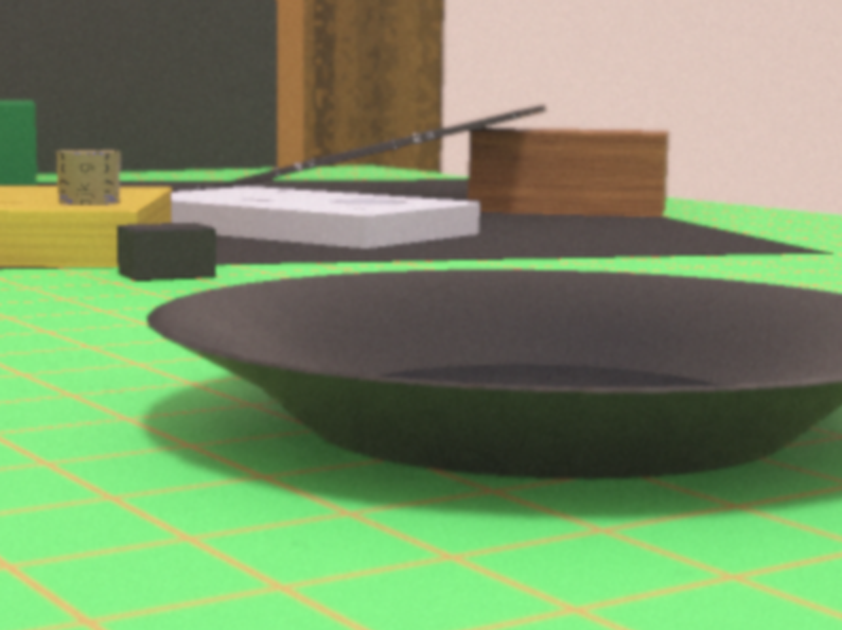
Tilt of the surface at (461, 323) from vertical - 61°
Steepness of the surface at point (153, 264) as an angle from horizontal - 90°
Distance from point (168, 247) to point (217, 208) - 143 mm
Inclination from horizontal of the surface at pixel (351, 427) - 41°
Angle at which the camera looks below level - 8°
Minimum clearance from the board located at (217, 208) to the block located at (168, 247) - 92 mm
